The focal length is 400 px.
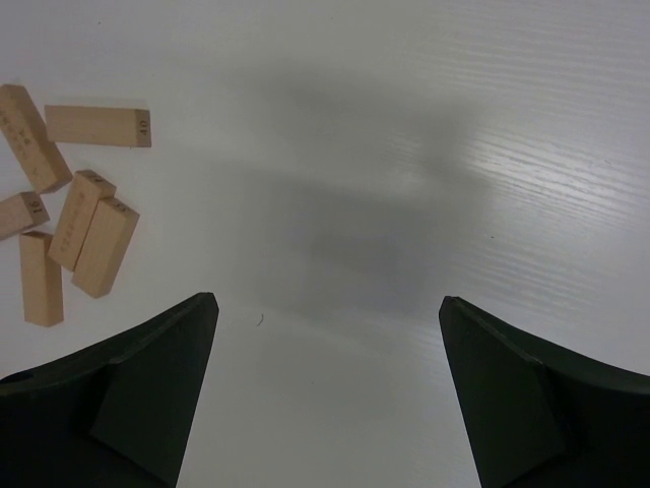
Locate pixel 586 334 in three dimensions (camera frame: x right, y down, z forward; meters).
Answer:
(0.147, 0.050, 0.229)

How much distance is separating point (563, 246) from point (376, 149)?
0.390ft

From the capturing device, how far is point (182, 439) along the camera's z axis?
117 mm

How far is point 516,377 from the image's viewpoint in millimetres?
88

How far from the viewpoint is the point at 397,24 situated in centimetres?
21.9

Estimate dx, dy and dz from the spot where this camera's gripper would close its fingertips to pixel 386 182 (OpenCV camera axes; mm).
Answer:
(35, -61, 90)

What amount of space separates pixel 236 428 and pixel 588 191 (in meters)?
0.29

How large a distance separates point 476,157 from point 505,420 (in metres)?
0.16

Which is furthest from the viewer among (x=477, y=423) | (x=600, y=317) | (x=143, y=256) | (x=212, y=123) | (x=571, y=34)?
(x=143, y=256)

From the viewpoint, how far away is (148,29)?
25.6cm

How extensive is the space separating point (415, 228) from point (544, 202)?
2.83 inches

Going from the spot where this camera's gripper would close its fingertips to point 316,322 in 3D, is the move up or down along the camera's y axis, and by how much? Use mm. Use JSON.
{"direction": "down", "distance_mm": 28}

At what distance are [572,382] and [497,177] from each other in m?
0.17

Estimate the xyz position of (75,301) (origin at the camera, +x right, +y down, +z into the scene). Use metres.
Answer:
(-0.210, 0.043, 0.324)

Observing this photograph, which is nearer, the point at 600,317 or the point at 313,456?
the point at 600,317

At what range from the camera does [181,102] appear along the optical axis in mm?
261

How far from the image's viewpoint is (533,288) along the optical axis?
0.757 ft

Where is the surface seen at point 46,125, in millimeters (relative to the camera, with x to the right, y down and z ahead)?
(-201, -87, 277)

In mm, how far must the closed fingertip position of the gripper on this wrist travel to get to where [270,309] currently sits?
137

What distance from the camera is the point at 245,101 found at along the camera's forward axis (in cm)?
25.0

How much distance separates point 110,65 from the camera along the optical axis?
0.881ft

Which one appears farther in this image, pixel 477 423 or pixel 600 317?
pixel 600 317

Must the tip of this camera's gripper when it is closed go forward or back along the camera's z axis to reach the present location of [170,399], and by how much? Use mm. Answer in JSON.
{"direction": "back", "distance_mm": 41}

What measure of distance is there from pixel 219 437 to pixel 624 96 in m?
0.35

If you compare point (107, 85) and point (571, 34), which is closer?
point (571, 34)

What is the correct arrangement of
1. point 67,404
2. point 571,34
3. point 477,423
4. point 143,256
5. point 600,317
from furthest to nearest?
1. point 143,256
2. point 600,317
3. point 571,34
4. point 477,423
5. point 67,404

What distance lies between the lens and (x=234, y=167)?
0.859ft
